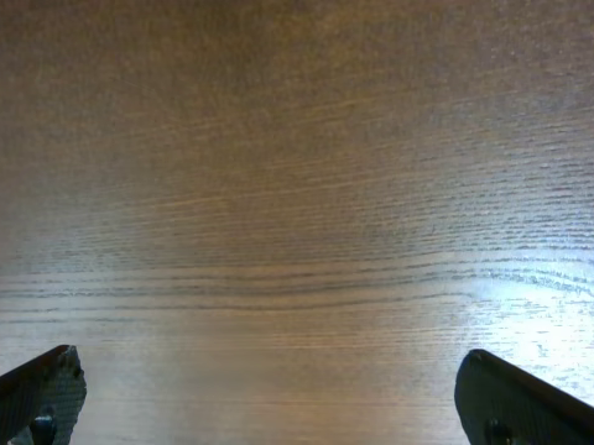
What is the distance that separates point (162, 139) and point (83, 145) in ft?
0.149

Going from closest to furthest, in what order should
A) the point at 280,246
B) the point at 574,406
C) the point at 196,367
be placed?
1. the point at 574,406
2. the point at 280,246
3. the point at 196,367

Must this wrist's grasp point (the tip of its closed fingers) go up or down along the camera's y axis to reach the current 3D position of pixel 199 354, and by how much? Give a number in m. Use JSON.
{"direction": "down", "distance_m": 0.048}

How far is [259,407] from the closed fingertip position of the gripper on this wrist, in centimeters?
18.7

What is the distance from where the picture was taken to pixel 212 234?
213mm

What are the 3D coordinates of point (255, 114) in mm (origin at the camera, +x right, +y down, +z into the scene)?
(-19, -50, 185)

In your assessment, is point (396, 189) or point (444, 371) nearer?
point (396, 189)

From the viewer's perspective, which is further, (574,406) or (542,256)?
(542,256)

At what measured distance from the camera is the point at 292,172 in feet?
0.636

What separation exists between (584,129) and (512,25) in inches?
2.07

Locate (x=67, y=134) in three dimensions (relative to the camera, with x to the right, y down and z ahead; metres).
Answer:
(-0.120, -0.046, 0.200)

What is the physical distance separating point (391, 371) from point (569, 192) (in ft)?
0.423

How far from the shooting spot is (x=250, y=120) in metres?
0.186

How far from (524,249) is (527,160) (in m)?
0.043

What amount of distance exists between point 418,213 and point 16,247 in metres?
0.234

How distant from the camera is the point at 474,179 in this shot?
0.607 ft

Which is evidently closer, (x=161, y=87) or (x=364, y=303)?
(x=161, y=87)

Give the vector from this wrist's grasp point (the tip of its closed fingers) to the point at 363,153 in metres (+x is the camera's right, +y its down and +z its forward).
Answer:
(0.037, -0.066, 0.092)

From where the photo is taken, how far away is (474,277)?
0.669 ft

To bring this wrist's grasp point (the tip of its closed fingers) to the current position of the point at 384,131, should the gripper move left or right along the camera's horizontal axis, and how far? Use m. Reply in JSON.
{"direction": "right", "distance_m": 0.045}

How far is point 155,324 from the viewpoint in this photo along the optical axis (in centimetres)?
24.3

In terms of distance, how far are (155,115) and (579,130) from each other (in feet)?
0.612

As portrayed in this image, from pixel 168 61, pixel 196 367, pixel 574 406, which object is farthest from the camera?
pixel 196 367

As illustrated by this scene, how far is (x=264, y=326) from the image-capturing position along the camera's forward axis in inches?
9.16

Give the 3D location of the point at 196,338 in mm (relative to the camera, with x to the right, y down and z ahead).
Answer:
(-62, 71, 243)

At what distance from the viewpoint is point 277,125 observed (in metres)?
0.186

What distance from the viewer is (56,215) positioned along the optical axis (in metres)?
0.221
